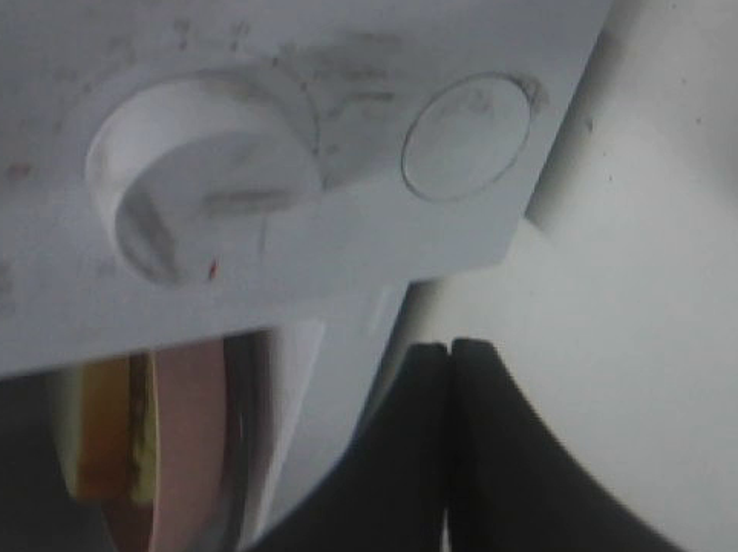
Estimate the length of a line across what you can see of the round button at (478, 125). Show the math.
Actual span ~ 3.4 cm
Edges: (413, 191), (518, 86)
Apparent span = sqrt((518 - 413)**2 + (191 - 86)**2) = 148 px
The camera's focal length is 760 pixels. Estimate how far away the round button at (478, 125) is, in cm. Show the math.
Distance = focal length * actual span / apparent span = 760 * 3.4 / 148 = 17.5 cm
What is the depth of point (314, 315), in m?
0.188
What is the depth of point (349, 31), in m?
0.142
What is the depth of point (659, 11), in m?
0.187
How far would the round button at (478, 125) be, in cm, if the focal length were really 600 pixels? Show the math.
Distance = focal length * actual span / apparent span = 600 * 3.4 / 148 = 13.8 cm
